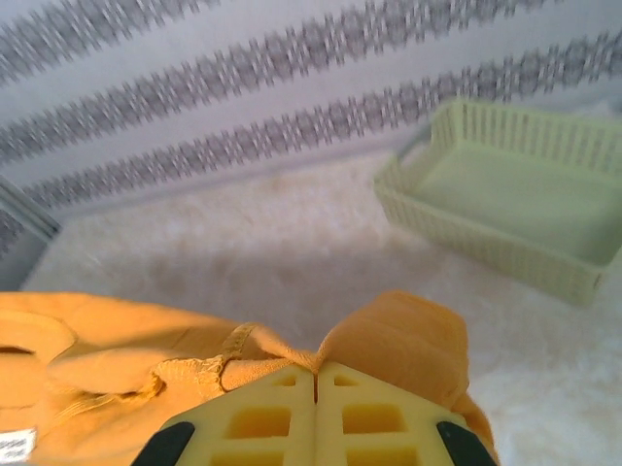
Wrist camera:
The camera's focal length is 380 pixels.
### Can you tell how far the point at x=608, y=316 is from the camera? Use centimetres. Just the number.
38.9

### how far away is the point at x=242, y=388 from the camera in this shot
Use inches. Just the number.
3.0

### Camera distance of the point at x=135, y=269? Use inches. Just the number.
27.5

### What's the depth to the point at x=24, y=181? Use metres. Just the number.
0.829

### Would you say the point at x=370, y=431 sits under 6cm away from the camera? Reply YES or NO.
NO

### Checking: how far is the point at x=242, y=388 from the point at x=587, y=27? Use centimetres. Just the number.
67.1

